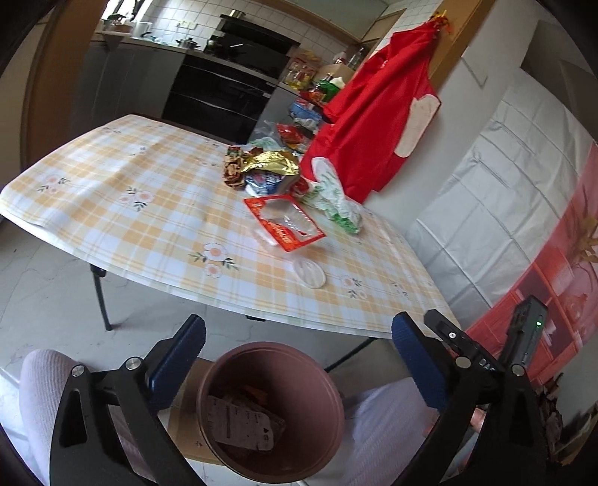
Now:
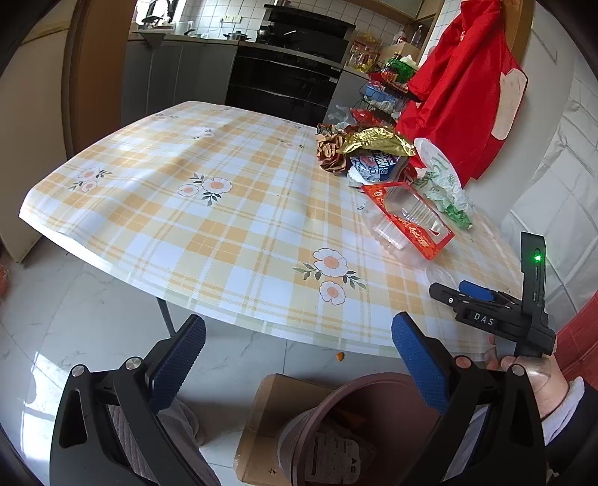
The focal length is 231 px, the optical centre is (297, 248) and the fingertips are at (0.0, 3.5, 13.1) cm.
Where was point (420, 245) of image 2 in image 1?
[282, 241]
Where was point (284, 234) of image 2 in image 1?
[186, 232]
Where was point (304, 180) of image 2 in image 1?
[207, 194]
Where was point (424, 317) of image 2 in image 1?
[285, 293]
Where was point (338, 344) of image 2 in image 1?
[214, 302]
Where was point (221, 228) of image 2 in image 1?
[144, 227]
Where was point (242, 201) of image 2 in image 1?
[160, 209]
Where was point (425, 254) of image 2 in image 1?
[285, 247]
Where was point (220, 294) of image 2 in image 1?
[142, 267]
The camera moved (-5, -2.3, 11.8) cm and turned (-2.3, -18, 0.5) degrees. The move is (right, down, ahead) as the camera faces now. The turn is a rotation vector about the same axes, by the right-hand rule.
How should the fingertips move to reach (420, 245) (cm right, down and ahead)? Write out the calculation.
Same point in image 1: (282, 241)
Lens distortion: too large to triangulate
Estimated depth ≈ 24.1 cm
Right of the camera ≈ 14.3 cm
Down from the camera ≈ -0.3 cm
Offset = (right, down, depth) - fingertips = (14.3, -0.3, 24.1) - (0.0, 3.5, 13.1) = (14.3, -3.8, 11.0) cm
If I closed now, would that point be between the fingertips? no
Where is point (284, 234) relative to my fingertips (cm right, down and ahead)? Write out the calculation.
Same point in image 1: (186, 232)
Lens distortion: too large to triangulate
Estimated depth ≈ 24.8 cm
Right of the camera = (x - centre x) × depth / focal length = (284 - 297) × 24.8 / 231 = -1.4 cm
Down from the camera = (y - centre y) × depth / focal length = (234 - 248) × 24.8 / 231 = -1.5 cm
Offset = (right, down, depth) - fingertips = (-1.4, -1.5, 24.8) - (0.0, 3.5, 13.1) = (-1.4, -5.0, 11.7) cm
If I closed now, would that point be between the fingertips? no
